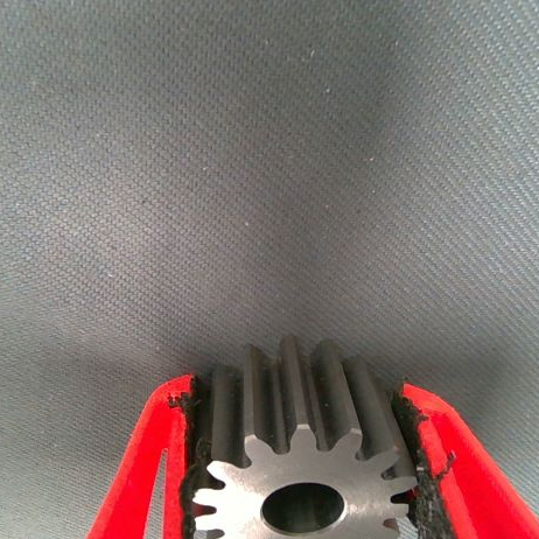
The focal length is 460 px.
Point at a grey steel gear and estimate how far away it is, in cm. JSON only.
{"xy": [310, 463], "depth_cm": 7.4}
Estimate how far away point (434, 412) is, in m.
0.08
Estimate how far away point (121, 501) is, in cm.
6.4
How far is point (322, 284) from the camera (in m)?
0.09
